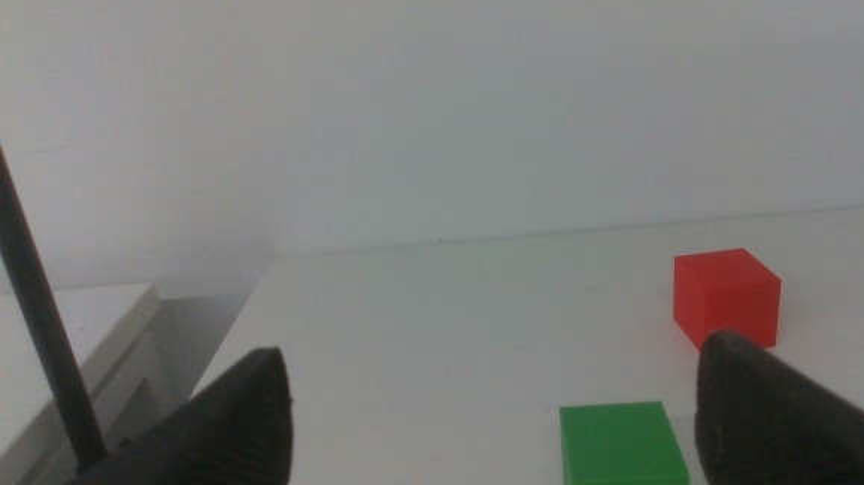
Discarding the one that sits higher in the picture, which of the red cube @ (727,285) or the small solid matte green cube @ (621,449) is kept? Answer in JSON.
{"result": "the small solid matte green cube"}
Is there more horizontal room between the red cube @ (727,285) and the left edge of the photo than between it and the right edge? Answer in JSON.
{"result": "yes"}
